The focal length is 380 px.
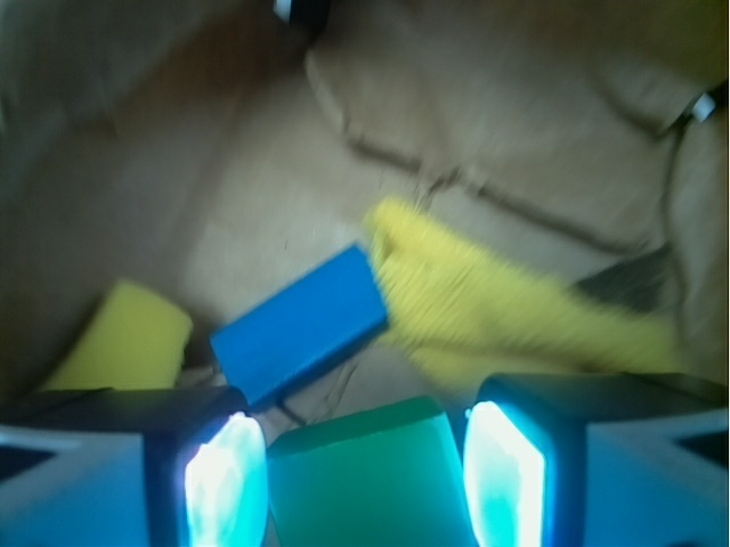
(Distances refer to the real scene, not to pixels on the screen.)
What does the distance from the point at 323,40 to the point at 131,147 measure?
88 mm

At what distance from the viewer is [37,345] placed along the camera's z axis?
0.364 feet

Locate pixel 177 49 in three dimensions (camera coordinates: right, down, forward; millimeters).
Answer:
(-53, -71, 111)

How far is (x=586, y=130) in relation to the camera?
0.144 m

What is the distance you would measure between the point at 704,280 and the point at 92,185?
21.0 cm

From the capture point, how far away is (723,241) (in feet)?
0.375

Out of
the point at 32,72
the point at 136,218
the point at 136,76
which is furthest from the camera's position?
the point at 136,218

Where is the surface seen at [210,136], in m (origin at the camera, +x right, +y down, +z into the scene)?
(-0.055, -0.058, 0.150)

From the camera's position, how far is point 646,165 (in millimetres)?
137

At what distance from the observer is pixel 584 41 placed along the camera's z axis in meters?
0.132

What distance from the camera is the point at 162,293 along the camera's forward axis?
14.7cm

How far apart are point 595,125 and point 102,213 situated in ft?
0.624

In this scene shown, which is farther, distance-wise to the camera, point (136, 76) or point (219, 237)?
point (219, 237)

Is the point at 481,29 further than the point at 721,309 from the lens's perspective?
Yes

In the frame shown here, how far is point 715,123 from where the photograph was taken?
113 millimetres

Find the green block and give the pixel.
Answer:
(367, 480)

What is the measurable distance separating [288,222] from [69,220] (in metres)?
0.075

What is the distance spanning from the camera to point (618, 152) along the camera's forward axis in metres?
0.140
